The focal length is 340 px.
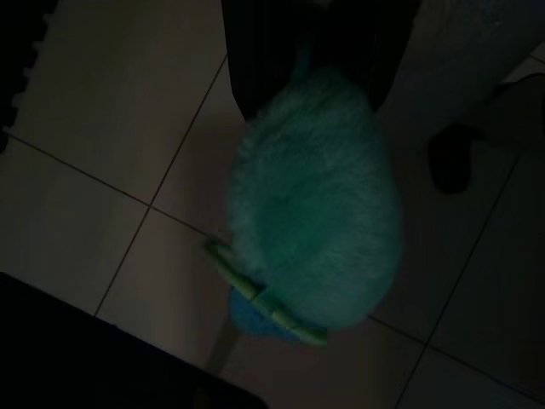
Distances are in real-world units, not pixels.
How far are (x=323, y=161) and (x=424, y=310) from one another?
2.307 feet

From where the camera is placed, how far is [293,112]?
0.223 ft

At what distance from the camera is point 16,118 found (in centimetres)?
68.3

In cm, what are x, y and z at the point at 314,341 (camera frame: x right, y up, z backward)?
(1.1, -3.4, -8.6)

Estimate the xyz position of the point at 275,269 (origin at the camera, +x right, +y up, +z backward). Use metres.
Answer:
(0.001, -0.013, -0.073)

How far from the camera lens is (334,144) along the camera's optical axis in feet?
0.222

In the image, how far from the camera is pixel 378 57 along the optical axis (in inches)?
2.82

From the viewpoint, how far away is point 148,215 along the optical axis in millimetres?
690

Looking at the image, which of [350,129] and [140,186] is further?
[140,186]

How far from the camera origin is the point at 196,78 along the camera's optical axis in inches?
26.70

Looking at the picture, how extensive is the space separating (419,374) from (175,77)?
78.0cm

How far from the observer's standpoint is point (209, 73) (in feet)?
2.221

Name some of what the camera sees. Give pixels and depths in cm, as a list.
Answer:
- green strap [265,298]: 7.9 cm
- fluffy teal pompom [310,205]: 7.0 cm

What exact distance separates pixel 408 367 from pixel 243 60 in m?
0.758

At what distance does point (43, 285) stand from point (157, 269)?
242 mm

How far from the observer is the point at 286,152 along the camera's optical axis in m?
0.068

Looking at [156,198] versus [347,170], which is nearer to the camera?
[347,170]
